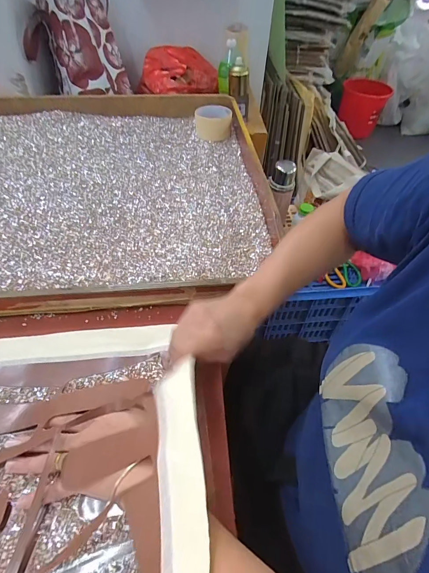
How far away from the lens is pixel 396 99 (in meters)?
2.27

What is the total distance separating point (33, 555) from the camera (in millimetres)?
298

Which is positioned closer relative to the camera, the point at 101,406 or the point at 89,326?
the point at 101,406

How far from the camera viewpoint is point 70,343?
1.442 feet

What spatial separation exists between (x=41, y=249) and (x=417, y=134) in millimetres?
2728

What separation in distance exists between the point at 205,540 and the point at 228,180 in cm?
60.0

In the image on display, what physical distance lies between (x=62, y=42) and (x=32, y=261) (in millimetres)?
829

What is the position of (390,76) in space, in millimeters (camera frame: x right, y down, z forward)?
(1142, -1364, 2064)

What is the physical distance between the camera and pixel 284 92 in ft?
4.17

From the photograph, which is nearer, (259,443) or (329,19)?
(259,443)

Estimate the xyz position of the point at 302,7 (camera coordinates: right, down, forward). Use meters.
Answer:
(0.415, -1.317, 1.498)

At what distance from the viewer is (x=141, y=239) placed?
1.850 ft

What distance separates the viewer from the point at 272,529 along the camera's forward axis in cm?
35.9

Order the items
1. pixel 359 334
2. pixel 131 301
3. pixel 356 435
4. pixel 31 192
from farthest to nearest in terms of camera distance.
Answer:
1. pixel 31 192
2. pixel 131 301
3. pixel 359 334
4. pixel 356 435

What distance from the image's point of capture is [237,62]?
38.74 inches

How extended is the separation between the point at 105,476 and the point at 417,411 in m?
0.28

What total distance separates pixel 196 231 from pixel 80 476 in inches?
15.50

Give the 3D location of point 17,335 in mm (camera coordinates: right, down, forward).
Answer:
(-275, 69, 445)

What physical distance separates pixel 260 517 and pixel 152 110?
2.923 ft

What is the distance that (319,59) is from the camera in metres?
1.71

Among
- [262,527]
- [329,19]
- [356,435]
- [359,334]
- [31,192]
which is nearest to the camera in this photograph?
[356,435]

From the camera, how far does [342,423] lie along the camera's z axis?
0.866 feet

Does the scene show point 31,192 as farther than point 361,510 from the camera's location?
Yes
